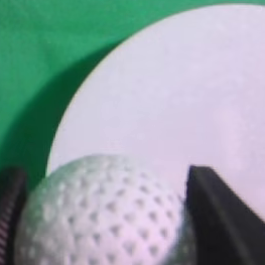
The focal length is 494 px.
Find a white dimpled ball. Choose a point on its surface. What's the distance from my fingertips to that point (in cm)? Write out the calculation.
Where the fingertips would meet: at (109, 205), depth ≈ 12.0 cm
White dimpled ball: at (105, 241), depth ≈ 9.6 cm
Ahead = object depth − fingertip depth = 9.6 − 12.0 = -2.4 cm
Right of the fingertips ≈ -0.1 cm
Down from the fingertips ≈ 0.0 cm
Distance = √(ahead² + right² + down²) = √((-2.4)² + (-0.1)² + 0.0²) = 2.4 cm
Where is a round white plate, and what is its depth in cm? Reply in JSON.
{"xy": [261, 123], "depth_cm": 16.5}
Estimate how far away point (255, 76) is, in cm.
16.5
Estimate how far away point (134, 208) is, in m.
0.10
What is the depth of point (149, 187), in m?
0.10
